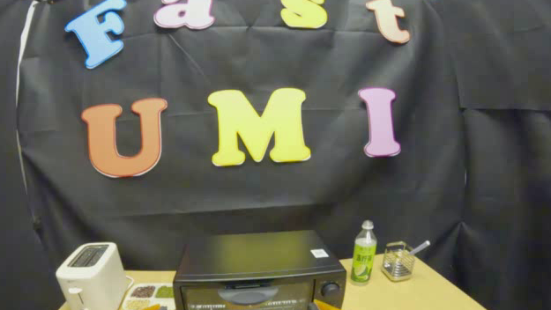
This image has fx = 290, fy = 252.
depth from camera for the toaster oven at x=259, y=283
(Unit: cm) Round it. Digits only. 46
what is distance of the spot at x=343, y=176 to the camera
(Unit: cm) Round it. Digits only. 100
distance from camera to the spot at x=302, y=76? (Unit: cm) Round it. Digits only. 99
